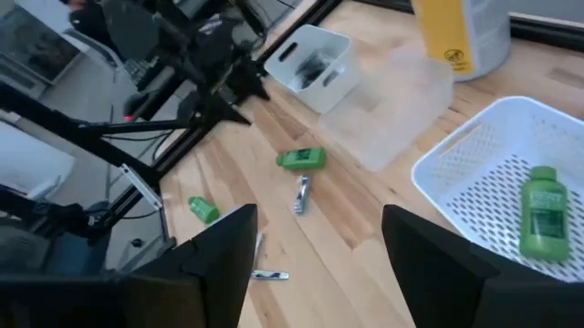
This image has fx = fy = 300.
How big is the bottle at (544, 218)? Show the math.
Physical size ≈ 10.0 cm
Edges: (544, 166), (544, 259)
Size in pixels = 259 - 166 = 93 px
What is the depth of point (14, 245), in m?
1.73
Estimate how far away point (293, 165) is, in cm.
55.0
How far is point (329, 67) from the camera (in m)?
0.54
